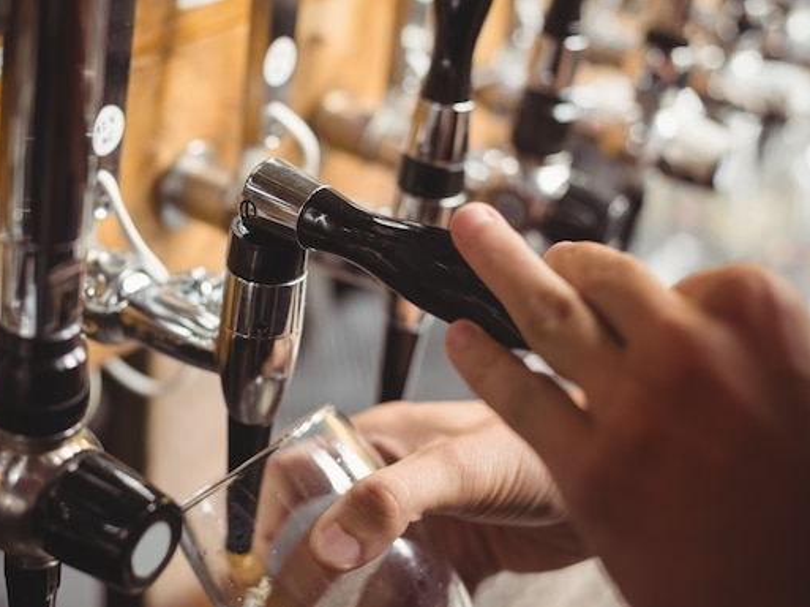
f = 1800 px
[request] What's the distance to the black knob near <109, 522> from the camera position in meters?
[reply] About 0.538 meters.
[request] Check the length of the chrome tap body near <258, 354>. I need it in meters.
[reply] About 0.112 meters.
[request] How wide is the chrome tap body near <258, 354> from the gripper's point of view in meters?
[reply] About 0.028 meters.
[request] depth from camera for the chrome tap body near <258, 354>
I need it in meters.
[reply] About 0.640 meters.
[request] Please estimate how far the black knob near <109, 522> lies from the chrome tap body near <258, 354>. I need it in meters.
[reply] About 0.119 meters.
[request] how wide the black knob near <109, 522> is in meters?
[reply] About 0.034 meters.
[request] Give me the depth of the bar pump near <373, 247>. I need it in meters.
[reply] About 0.582 meters.
